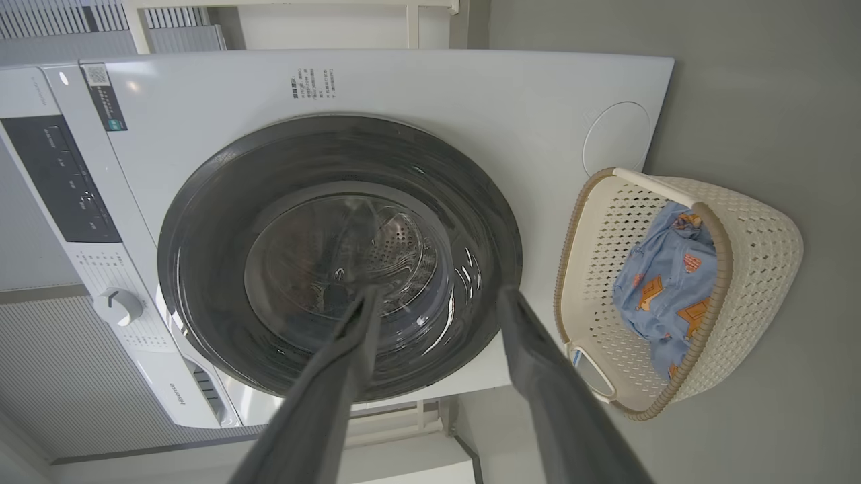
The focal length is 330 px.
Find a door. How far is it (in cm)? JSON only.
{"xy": [222, 202], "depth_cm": 33.8}
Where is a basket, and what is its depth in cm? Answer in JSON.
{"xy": [760, 236], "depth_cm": 28.2}
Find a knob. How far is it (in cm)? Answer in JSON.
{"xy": [118, 305], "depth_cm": 40.8}
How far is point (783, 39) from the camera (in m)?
0.30
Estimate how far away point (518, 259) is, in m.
0.45
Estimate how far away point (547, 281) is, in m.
0.53
